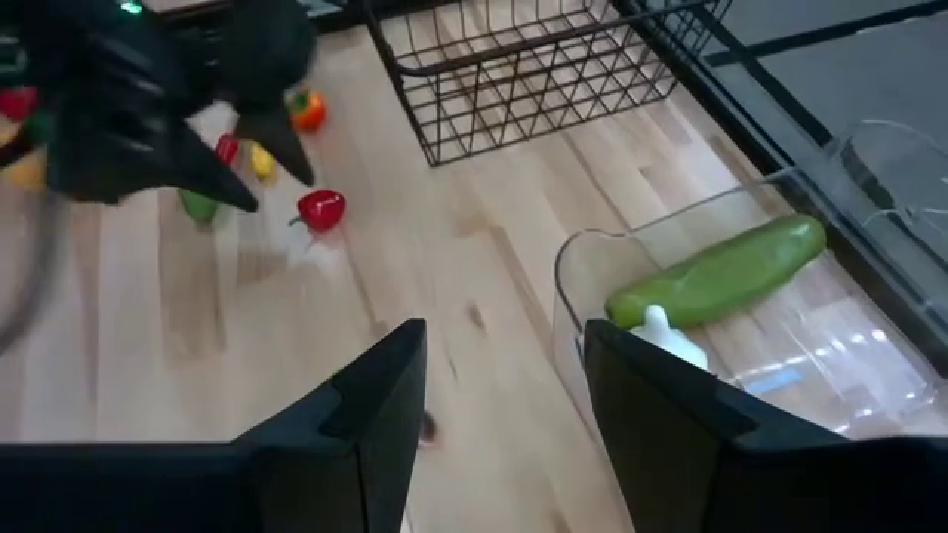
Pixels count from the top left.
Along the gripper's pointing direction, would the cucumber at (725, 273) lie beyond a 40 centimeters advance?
No
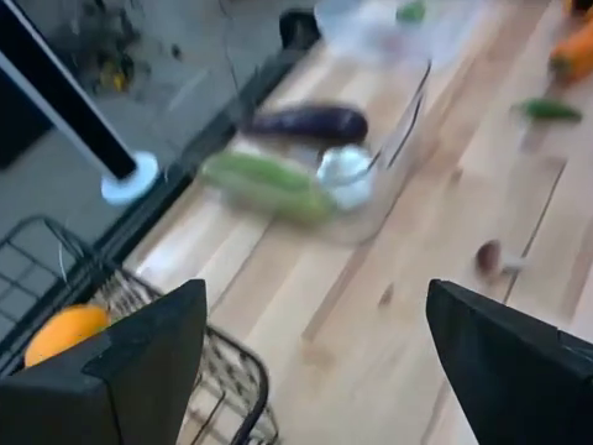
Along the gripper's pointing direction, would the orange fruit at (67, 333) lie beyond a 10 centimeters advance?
Yes
